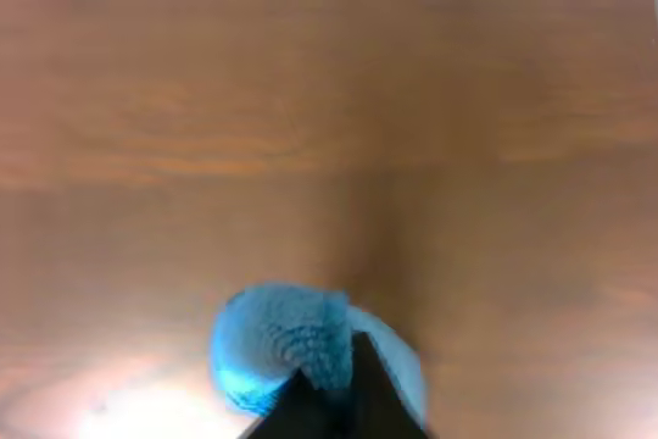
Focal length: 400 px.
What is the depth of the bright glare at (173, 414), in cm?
38.2
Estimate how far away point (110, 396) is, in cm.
38.2
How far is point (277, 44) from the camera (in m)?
0.46
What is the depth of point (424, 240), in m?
0.44
